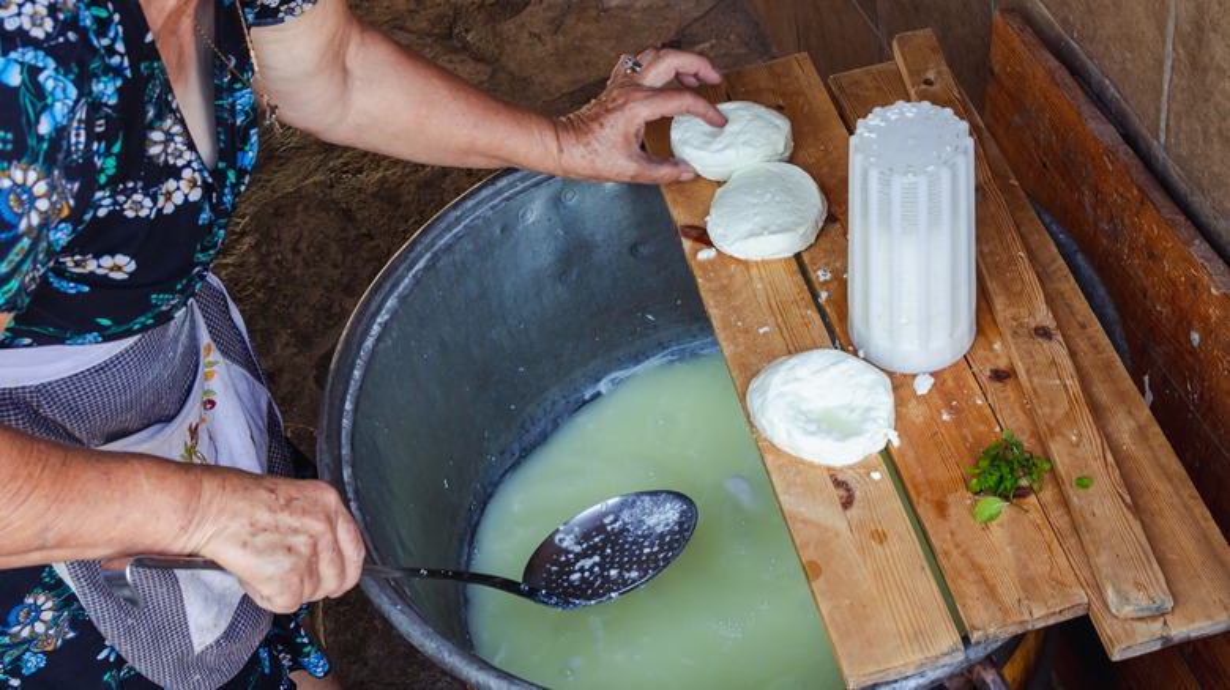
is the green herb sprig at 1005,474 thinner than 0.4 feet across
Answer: Yes.
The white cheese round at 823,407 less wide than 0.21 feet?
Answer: No.
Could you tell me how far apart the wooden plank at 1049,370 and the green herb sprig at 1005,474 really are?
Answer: 0.3 feet.
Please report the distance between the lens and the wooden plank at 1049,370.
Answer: 4.2 feet.
